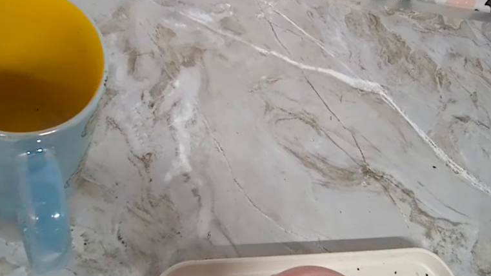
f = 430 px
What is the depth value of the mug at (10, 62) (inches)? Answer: 10.3 inches
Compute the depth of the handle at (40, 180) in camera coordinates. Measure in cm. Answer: 19.2 centimetres
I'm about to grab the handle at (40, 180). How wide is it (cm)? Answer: 2.1 centimetres
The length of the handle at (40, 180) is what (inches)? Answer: 2.3 inches
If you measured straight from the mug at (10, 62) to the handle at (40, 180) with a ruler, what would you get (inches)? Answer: 4.1 inches
